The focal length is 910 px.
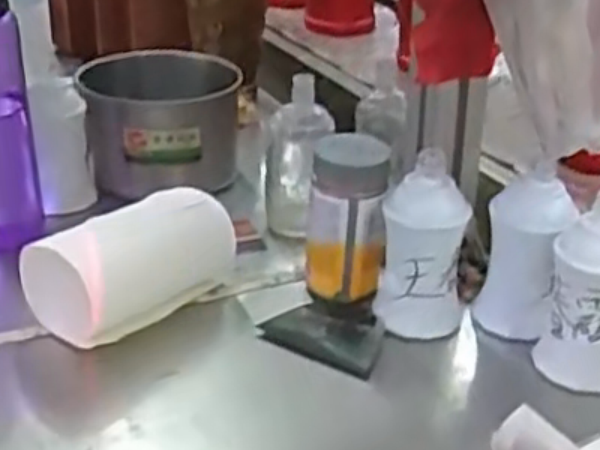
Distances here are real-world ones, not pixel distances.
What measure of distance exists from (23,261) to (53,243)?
2.3cm

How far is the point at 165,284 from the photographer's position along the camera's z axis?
23.92 inches

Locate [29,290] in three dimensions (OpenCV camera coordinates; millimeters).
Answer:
(-172, 41, 577)

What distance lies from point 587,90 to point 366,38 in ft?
2.21

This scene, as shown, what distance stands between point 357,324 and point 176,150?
242 mm

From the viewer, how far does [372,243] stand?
2.033 ft

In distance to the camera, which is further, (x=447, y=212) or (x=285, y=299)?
(x=285, y=299)

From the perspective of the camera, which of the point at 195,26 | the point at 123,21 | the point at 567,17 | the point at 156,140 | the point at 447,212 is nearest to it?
the point at 567,17

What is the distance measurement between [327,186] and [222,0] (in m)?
0.40

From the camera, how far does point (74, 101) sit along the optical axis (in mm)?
723

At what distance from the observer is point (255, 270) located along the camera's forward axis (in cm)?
69.3

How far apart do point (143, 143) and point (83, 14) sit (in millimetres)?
436

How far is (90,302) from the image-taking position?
0.57m

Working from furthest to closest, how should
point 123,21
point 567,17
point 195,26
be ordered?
point 123,21 > point 195,26 > point 567,17

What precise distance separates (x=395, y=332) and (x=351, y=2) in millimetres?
782

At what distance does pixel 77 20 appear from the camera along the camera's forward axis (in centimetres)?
111.6

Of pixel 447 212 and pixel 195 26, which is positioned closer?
pixel 447 212

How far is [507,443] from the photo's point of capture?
33.6 centimetres

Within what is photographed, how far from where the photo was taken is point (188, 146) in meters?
0.75

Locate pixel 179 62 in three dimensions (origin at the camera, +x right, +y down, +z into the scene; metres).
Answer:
(-0.109, -0.146, 0.828)

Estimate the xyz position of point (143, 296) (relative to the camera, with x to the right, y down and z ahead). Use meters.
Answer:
(-0.102, 0.046, 0.593)

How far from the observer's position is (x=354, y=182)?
0.59 metres
